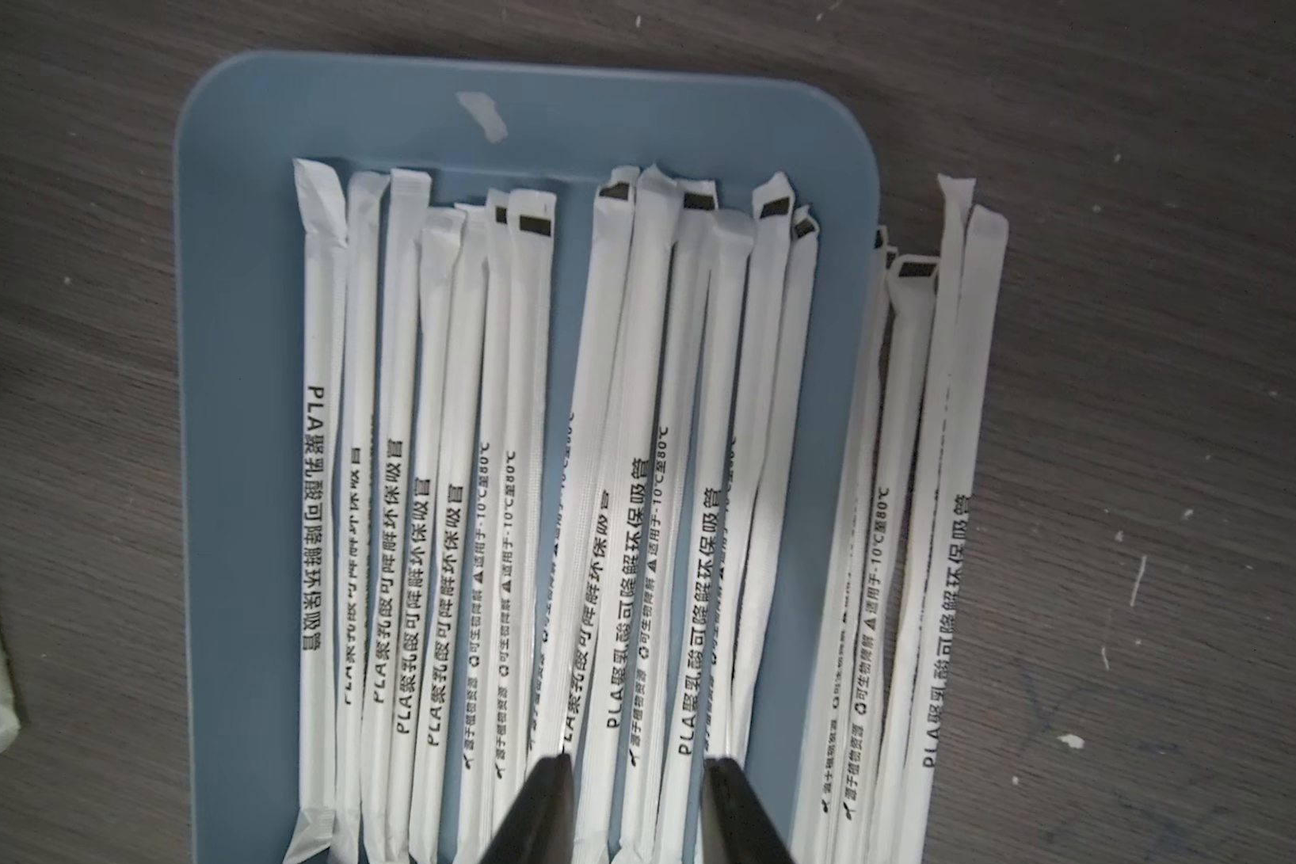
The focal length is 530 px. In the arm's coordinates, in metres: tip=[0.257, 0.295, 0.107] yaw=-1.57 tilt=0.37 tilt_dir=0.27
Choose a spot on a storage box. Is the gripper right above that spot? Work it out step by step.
Storage box: at (242, 328)
Spot straight below the gripper: (685, 611)
Gap right in the image ≈ -0.127 m
Gap up in the image ≈ 0.084 m
Image right, in the arm's axes = (cos(yaw), sin(yaw)) = (cos(-1.57), sin(-1.57)) = (0.001, -1.000)
Image up, in the arm's axes = (-sin(yaw), cos(yaw)) = (1.000, 0.001)
Move = gap right · image right + gap up · image up = -0.127 · (0.001, -1.000) + 0.084 · (1.000, 0.001) = (0.084, 0.127) m
Goal = tip + move = (0.257, 0.295) + (0.084, 0.127) = (0.341, 0.422) m
Distance to move = √(0.084² + 0.127²) = 0.152 m
Lined up (within 0.02 m)? 0.152 ≥ 0.02, so no
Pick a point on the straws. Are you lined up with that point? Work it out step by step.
Straws: at (448, 495)
Spot straight below the gripper: (685, 611)
Gap right in the image ≈ -0.081 m
Gap up in the image ≈ 0.035 m
Image right, in the arm's axes = (cos(yaw), sin(yaw)) = (cos(-1.57), sin(-1.57)) = (0.001, -1.000)
Image up, in the arm's axes = (-sin(yaw), cos(yaw)) = (1.000, 0.001)
Move = gap right · image right + gap up · image up = -0.081 · (0.001, -1.000) + 0.035 · (1.000, 0.001) = (0.035, 0.081) m
Goal = tip + move = (0.257, 0.295) + (0.035, 0.081) = (0.292, 0.376) m
Distance to move = √(0.035² + 0.081²) = 0.088 m
Lined up (within 0.02 m)? 0.088 ≥ 0.02, so no
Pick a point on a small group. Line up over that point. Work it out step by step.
Small group: at (925, 495)
Spot straight below the gripper: (685, 611)
Gap right in the image ≈ 0.077 m
Gap up in the image ≈ 0.037 m
Image right, in the arm's axes = (cos(yaw), sin(yaw)) = (cos(-1.57), sin(-1.57)) = (0.001, -1.000)
Image up, in the arm's axes = (-sin(yaw), cos(yaw)) = (1.000, 0.001)
Move = gap right · image right + gap up · image up = 0.077 · (0.001, -1.000) + 0.037 · (1.000, 0.001) = (0.037, -0.077) m
Goal = tip + move = (0.257, 0.295) + (0.037, -0.077) = (0.294, 0.218) m
Distance to move = √(0.037² + (-0.077)²) = 0.085 m
Lined up before moving (within 0.02 m)? 0.085 ≥ 0.02, so no
